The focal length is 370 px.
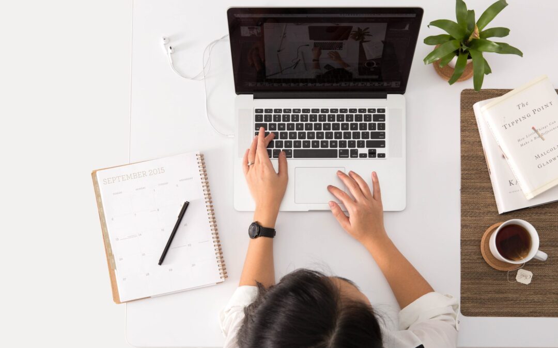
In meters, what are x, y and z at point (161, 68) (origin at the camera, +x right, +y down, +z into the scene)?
(-0.27, -0.24, 0.85)

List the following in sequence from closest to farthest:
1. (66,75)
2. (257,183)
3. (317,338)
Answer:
(317,338) < (257,183) < (66,75)

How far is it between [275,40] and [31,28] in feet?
2.56

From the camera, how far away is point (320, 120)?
799 millimetres

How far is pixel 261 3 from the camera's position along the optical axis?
84 cm

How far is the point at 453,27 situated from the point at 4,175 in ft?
3.95

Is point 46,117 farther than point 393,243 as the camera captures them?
Yes

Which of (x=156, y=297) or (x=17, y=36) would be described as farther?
(x=17, y=36)

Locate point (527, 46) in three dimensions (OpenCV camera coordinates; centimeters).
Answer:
(56, -29, 83)

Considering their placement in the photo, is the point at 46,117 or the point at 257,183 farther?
the point at 46,117

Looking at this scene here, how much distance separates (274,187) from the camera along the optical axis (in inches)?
30.3

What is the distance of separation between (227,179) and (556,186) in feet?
2.24

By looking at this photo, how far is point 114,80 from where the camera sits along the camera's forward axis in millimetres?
921

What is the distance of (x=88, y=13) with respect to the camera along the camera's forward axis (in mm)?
989

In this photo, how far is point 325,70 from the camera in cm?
76

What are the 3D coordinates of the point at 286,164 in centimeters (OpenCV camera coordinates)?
(2, -2, 79)

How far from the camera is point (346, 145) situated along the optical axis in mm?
792

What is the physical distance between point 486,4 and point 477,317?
2.26ft

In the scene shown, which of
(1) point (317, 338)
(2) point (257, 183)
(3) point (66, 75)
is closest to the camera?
(1) point (317, 338)

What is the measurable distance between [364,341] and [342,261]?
9.5 inches

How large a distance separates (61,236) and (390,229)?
0.89 m

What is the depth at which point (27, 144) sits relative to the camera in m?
1.04

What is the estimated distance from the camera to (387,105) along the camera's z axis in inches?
31.4
